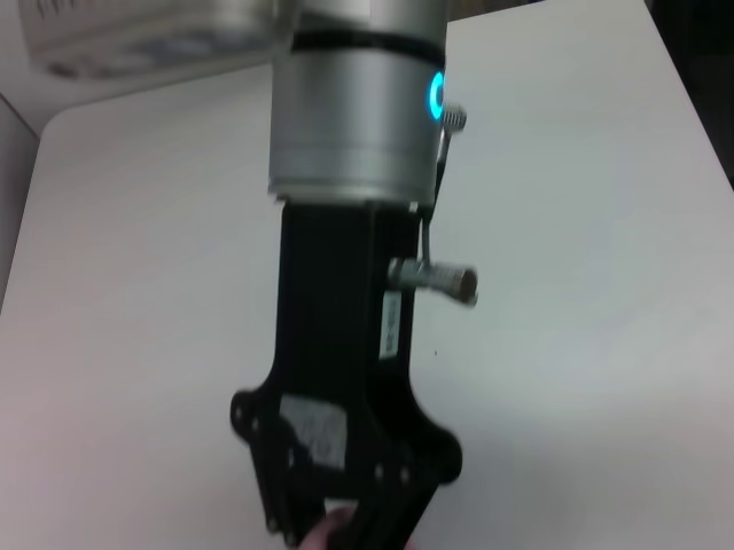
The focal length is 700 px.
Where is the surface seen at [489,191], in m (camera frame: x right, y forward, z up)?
(0.094, 0.536, 0.070)

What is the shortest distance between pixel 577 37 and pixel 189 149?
33.7 centimetres

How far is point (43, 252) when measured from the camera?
57.5 cm

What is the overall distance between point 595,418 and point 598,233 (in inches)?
5.36

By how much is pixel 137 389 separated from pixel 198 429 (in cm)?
5.9

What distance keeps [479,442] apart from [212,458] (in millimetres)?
181

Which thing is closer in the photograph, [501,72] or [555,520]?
[555,520]

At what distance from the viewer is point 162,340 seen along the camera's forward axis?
52.4 centimetres

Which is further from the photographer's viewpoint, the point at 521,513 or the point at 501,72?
the point at 501,72

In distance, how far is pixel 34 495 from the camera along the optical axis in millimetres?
487

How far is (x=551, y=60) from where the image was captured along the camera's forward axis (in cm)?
57.8

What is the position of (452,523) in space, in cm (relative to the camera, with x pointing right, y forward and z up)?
(5.5, 44.5, -15.1)

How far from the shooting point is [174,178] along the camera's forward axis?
591 millimetres

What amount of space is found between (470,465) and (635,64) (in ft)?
1.134

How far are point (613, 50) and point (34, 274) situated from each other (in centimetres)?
49.8

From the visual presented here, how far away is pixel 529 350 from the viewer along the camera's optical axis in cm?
48.3

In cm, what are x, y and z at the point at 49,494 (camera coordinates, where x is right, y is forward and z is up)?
(-21.7, 48.7, -14.5)

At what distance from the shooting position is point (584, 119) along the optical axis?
55.1cm

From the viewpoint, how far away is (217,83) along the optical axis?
2.072 feet

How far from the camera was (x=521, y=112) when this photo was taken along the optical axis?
561 millimetres
